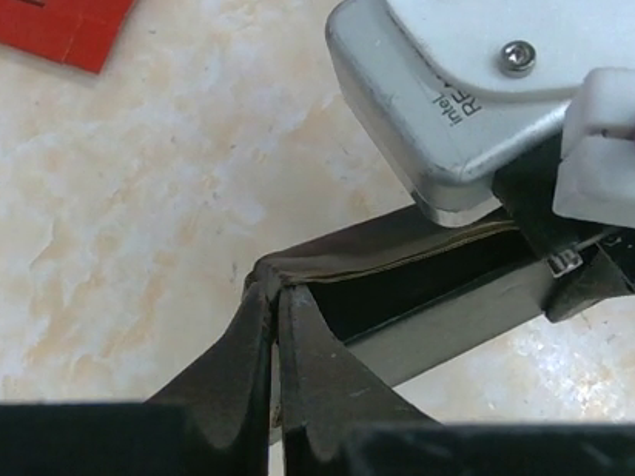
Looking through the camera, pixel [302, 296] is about 14 cm away.
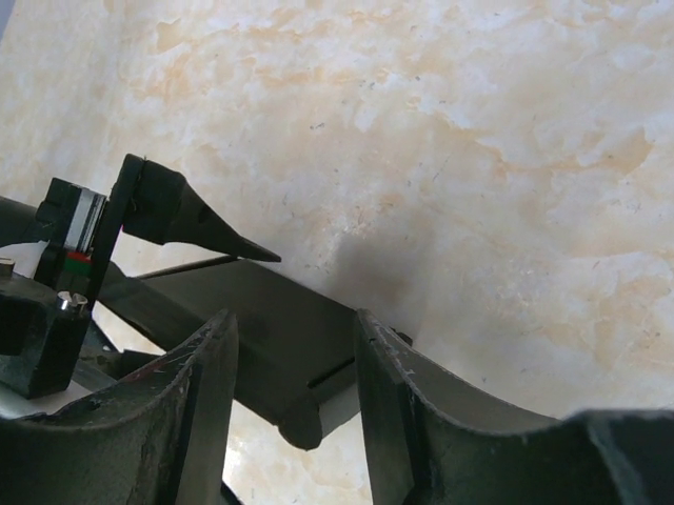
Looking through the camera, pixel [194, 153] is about 34 cm away.
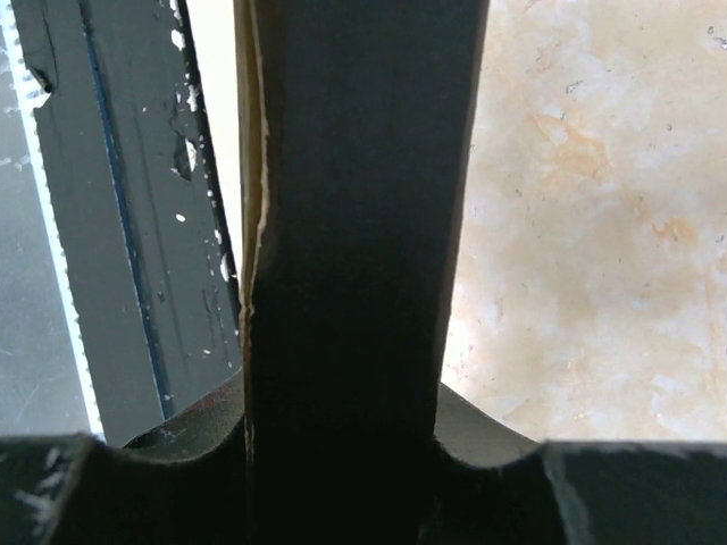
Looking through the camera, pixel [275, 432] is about 7 cm away.
